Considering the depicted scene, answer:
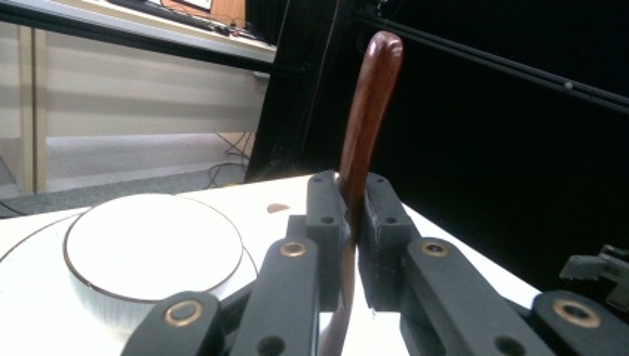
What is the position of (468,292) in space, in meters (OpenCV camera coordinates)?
(0.027, 0.020, 0.057)

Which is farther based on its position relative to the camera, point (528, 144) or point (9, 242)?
point (528, 144)

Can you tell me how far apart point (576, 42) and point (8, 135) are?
188.4cm

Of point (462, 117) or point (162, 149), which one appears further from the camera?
point (162, 149)

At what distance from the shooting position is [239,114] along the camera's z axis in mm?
1856

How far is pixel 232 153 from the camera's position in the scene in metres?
2.171

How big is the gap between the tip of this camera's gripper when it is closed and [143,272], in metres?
0.161

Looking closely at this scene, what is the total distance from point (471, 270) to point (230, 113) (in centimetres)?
184.8

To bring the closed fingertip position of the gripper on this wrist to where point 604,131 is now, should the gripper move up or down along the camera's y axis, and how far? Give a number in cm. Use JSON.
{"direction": "up", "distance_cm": 15.1}

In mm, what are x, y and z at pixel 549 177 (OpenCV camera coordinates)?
(788, -3, 1073)

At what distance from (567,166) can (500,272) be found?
758mm

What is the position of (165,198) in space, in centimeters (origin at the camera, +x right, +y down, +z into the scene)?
(-12.6, 1.7, 27.2)

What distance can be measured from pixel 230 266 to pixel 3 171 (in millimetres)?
1546

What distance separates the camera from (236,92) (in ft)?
5.758

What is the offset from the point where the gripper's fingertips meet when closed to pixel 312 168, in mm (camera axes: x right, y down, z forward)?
(-23, -59, 1580)

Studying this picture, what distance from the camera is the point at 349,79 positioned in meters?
1.496

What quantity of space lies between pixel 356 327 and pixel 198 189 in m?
1.506

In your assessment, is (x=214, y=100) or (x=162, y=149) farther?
(x=162, y=149)

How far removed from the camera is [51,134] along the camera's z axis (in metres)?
1.189

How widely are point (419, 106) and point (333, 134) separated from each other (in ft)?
1.419

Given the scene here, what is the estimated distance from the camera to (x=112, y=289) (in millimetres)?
182

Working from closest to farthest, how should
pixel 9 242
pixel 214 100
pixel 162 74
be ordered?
pixel 9 242 < pixel 162 74 < pixel 214 100

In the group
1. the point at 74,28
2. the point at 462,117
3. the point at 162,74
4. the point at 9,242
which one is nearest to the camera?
the point at 9,242

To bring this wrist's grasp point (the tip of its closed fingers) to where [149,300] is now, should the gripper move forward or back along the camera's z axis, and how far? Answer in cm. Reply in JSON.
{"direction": "forward", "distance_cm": 7.2}

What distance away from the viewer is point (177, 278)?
213 millimetres

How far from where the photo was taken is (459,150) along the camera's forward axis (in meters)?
1.250

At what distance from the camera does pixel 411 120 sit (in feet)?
4.458
